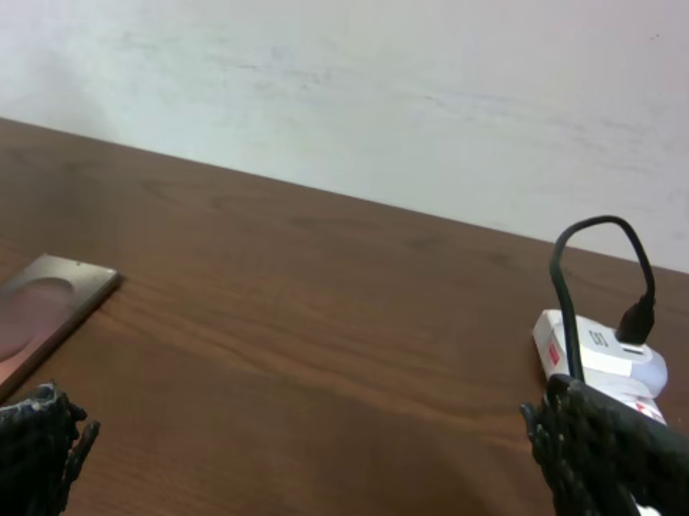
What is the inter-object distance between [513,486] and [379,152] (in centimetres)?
40.3

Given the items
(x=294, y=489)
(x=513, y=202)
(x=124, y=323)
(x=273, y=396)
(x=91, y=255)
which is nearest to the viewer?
(x=294, y=489)

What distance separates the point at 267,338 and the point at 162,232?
0.182 m

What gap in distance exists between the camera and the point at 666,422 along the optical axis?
0.349m

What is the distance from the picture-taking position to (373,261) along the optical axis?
471 mm

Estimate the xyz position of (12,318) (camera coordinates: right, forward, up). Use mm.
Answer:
(-231, 299, -43)

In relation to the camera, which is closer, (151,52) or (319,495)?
(319,495)

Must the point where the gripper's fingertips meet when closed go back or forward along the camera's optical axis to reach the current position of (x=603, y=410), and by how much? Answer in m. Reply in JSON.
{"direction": "back", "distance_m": 0.017}

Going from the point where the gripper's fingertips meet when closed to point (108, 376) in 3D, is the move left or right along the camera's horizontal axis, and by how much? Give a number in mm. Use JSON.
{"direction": "left", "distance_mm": 144}

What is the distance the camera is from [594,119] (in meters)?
0.532

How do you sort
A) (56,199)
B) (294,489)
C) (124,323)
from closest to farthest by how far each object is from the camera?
(294,489)
(124,323)
(56,199)

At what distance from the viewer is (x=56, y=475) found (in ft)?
0.285

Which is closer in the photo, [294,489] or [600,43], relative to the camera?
[294,489]

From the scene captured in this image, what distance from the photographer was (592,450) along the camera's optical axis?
7.8cm

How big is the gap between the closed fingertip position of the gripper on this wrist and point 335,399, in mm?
224

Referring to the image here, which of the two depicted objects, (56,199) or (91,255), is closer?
(91,255)

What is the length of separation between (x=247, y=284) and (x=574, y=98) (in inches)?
15.86

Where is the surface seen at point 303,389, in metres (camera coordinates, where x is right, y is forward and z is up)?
(-0.028, 0.313, -0.088)

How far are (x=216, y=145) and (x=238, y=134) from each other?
38 millimetres

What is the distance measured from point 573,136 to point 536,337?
10.33 inches

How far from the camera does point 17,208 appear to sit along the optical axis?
0.442 meters

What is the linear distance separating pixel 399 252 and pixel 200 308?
222mm

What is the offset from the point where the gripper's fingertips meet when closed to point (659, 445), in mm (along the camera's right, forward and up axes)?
(52, -28, 9)

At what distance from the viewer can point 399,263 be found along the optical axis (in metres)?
0.477

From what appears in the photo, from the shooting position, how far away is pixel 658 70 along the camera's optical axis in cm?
50.4

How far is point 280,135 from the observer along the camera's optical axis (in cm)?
58.8

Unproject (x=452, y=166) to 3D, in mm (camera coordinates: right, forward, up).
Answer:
(128, 576, 110)
